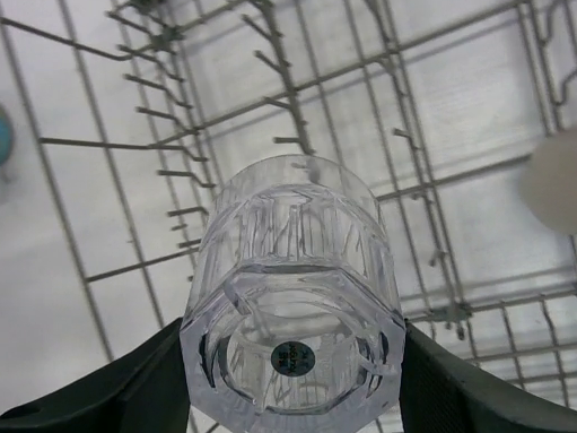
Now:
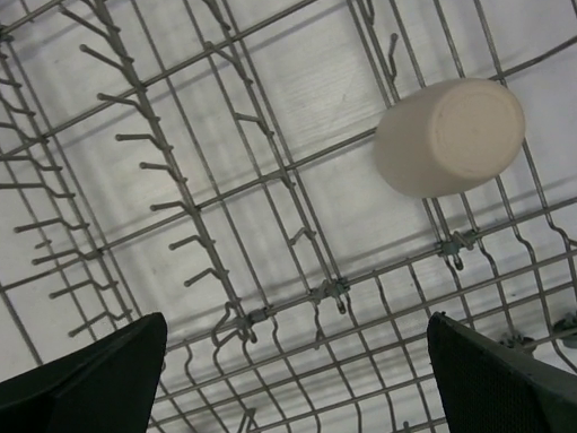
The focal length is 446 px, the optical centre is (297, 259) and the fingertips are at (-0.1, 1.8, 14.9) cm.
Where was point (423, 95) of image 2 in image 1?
out of view
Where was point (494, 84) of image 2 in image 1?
out of view
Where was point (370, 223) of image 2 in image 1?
[504, 251]
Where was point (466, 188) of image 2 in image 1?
out of view
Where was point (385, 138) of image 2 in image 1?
[542, 168]
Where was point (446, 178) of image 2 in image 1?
out of view
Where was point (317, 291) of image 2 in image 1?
[438, 312]
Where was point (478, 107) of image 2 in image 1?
out of view
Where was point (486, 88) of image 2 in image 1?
out of view
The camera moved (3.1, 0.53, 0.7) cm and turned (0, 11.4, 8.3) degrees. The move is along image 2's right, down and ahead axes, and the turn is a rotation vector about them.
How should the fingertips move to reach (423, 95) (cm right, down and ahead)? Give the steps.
In image 1: out of view, so can't triangulate
Estimated depth ≈ 25.8 cm
Right of the camera = (x − centre x) × depth ÷ focal length = (423 − 297) × 25.8 ÷ 446 = 7.3 cm
Down from the camera = (y − centre y) × depth ÷ focal length = (95 − 259) × 25.8 ÷ 446 = -9.5 cm
Offset = (right, down, depth) − fingertips = (7.3, -9.5, 25.8) − (-0.1, 1.8, 14.9) = (7.4, -11.3, 10.9) cm
Between the fingers? no
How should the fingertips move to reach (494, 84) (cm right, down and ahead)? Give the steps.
In image 1: out of view, so can't triangulate
Estimated depth ≈ 22.9 cm
Right of the camera = (x − centre x) × depth ÷ focal length = (494 − 297) × 22.9 ÷ 446 = 10.1 cm
Down from the camera = (y − centre y) × depth ÷ focal length = (84 − 259) × 22.9 ÷ 446 = -9.0 cm
Offset = (right, down, depth) − fingertips = (10.1, -9.0, 22.9) − (-0.1, 1.8, 14.9) = (10.2, -10.8, 8.0) cm
Between the fingers? no
